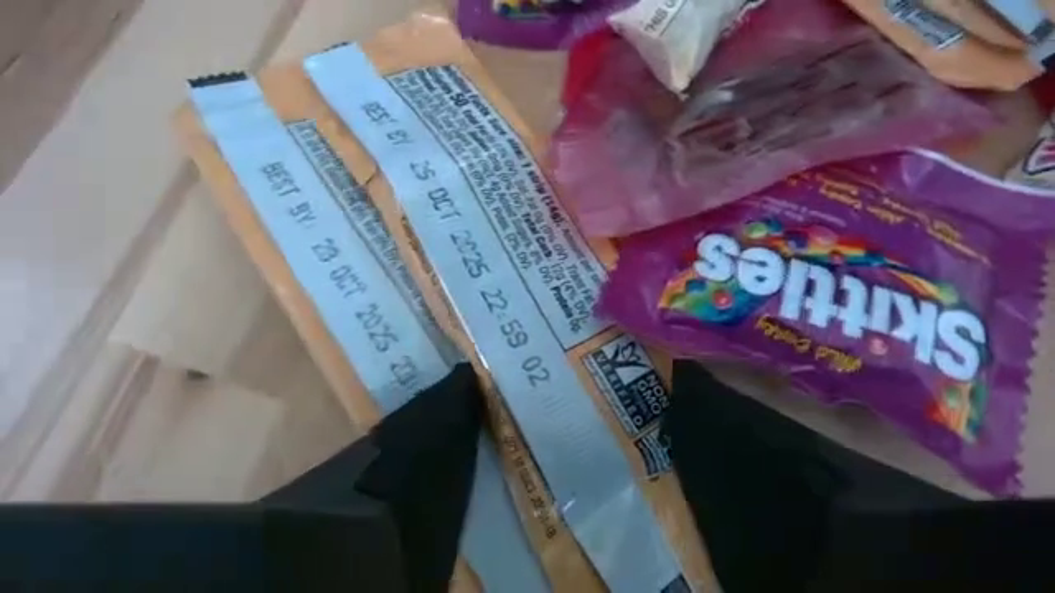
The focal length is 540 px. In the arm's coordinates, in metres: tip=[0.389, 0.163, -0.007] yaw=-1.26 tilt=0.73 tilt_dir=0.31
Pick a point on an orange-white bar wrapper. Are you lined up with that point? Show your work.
Orange-white bar wrapper: at (478, 313)
Where the gripper would land, going straight down: (576, 388)
Gap right in the image ≈ -0.019 m
Gap up in the image ≈ 0.012 m
Image right, in the arm's axes = (cos(yaw), sin(yaw)) = (cos(-1.26), sin(-1.26)) = (0.306, -0.952)
Image up, in the arm's axes = (-sin(yaw), cos(yaw)) = (0.952, 0.306)
Move = gap right × image right + gap up × image up = -0.019 × (0.306, -0.952) + 0.012 × (0.952, 0.306) = (0.006, 0.022) m
Target = tip + move = (0.389, 0.163) + (0.006, 0.022) = (0.395, 0.185) m
Length of the move = √(0.006² + 0.022²) = 0.023 m
Lined up (within 0.02 m)? 0.023 ≥ 0.02, so no
